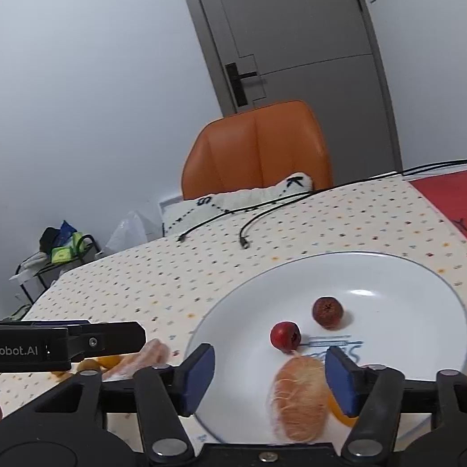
Q1. If the photo were flipped horizontally, which side would the white plate at (x=403, y=320) be on, left or right?
A1. Left

Q2. If air were blown at the white plate at (x=403, y=320) from the photo's middle outward, which way would the white plate at (x=403, y=320) be pushed, left or right?
A2. Right

